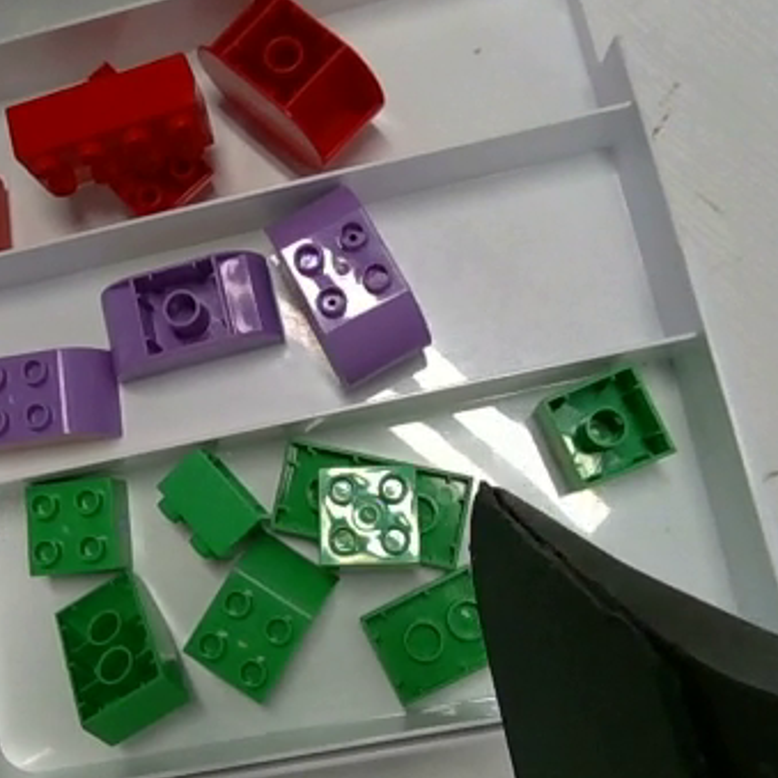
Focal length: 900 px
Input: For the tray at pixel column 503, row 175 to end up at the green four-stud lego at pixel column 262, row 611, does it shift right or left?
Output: left
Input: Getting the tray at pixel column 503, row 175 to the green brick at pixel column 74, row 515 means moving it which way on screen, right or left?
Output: left
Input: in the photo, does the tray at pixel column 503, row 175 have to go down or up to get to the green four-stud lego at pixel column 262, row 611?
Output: down
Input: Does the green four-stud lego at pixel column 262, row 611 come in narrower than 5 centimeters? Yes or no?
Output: yes
